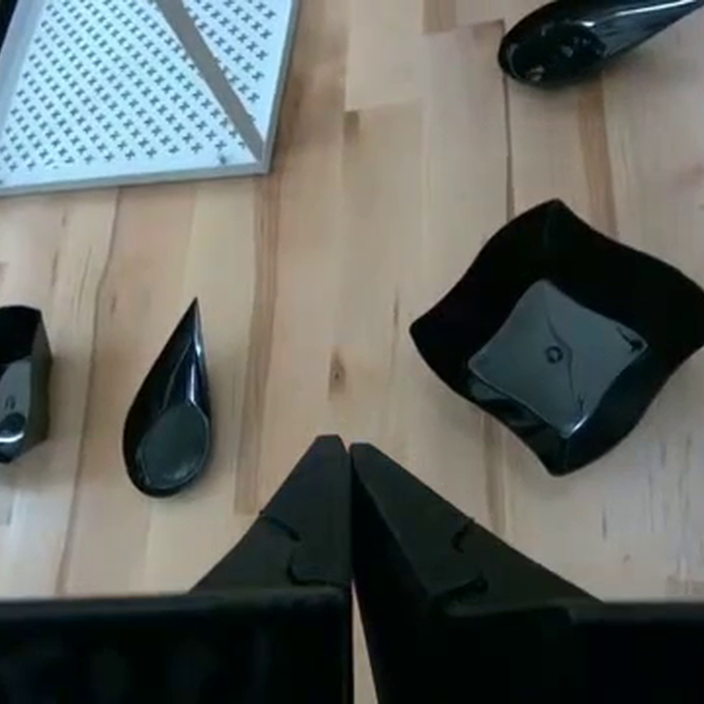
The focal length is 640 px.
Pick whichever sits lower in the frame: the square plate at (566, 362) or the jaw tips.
In the frame, the jaw tips appear lower than the square plate at (566, 362).
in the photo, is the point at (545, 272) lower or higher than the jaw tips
The point at (545, 272) is higher in the photo.
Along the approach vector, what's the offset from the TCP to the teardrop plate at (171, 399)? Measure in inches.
The teardrop plate at (171, 399) is 7.6in ahead.
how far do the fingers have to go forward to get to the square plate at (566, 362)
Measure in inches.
Around 6.1in forward.
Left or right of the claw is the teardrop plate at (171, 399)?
From what I can see, left.
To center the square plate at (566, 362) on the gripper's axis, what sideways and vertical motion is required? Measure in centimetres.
Shift 10.3cm right and 3.8cm down.
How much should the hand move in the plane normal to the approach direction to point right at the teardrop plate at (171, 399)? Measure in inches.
Move 2.9in left and 2.8in down.
